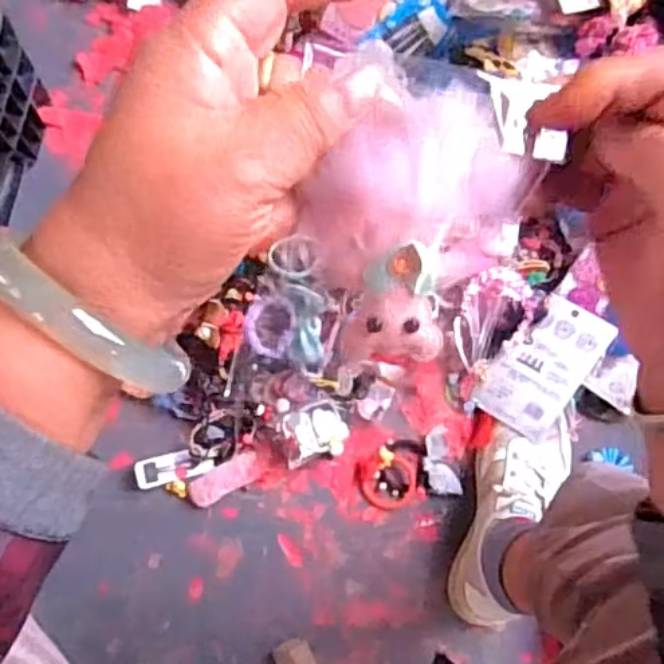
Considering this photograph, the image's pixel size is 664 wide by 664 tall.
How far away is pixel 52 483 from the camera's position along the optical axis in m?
0.231

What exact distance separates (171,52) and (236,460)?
57.7 cm

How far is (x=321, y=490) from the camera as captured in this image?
0.770m

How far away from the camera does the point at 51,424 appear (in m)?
0.227

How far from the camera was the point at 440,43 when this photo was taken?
0.760 metres

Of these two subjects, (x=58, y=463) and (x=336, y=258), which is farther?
(x=336, y=258)

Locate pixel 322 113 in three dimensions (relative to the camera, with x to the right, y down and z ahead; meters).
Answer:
(-0.002, -0.064, 0.231)

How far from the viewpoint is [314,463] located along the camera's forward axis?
2.528ft

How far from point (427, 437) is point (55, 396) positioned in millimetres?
593

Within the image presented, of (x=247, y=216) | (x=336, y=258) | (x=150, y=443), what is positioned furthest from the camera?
(x=150, y=443)

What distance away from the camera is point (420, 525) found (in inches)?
30.60

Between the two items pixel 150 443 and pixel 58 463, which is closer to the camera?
pixel 58 463

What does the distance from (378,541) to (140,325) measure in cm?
59.9

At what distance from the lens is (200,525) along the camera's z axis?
0.751m

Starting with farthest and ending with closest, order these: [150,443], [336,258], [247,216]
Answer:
[150,443]
[336,258]
[247,216]

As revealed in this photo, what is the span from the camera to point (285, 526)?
76.7 cm

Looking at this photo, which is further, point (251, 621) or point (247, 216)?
point (251, 621)

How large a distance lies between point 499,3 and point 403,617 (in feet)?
1.948

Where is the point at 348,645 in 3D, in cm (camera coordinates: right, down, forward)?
(1.7, 32.2, 76.1)

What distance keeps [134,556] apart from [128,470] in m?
0.084

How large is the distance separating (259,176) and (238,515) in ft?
1.942

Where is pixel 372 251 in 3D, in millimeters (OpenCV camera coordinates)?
(14, -26, 257)

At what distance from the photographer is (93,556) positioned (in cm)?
73.7
